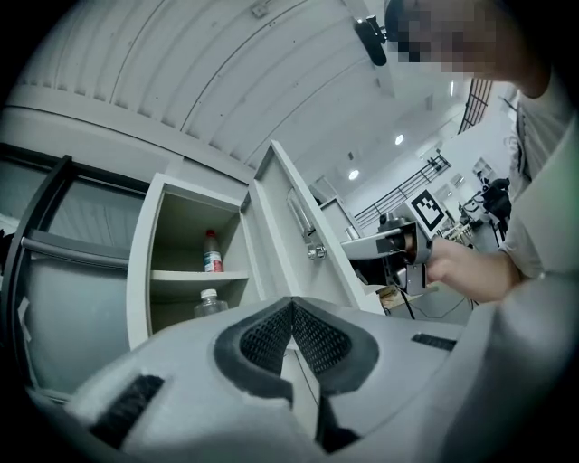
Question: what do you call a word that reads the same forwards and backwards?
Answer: a palindrome

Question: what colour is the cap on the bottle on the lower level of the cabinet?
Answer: white

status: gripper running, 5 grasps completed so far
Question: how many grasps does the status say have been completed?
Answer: 5 grasps

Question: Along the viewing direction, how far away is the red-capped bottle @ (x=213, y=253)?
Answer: 473 millimeters

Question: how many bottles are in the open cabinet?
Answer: two

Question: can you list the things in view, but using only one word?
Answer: cabinet

